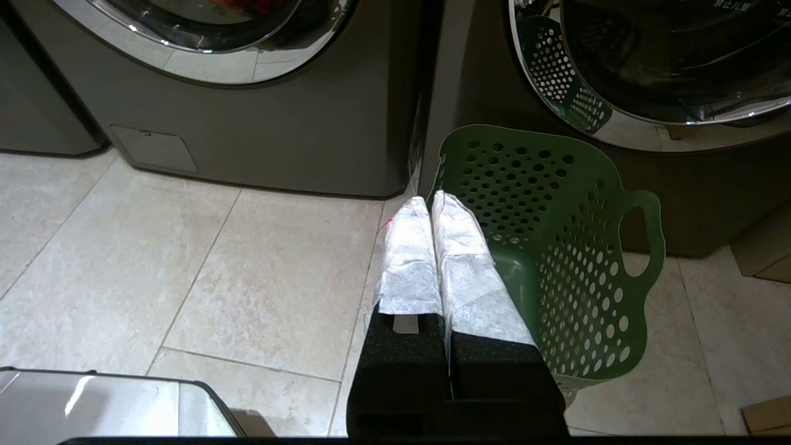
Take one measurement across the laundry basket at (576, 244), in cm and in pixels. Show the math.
Physical span ~ 36.6 cm
Edges: (498, 126), (645, 347)
Span in pixels = sqrt((645 - 498)**2 + (347 - 126)**2) = 265 px
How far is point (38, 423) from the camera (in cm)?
41.2
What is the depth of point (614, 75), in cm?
56.3
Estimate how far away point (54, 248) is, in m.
0.816
